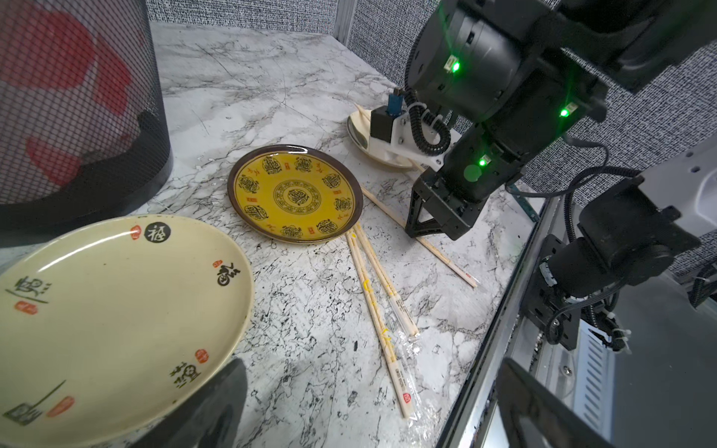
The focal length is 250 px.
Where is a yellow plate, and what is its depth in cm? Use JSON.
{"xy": [295, 193], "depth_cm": 29.6}
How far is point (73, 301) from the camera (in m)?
0.17
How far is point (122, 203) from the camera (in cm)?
21.2
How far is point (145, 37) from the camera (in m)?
0.19
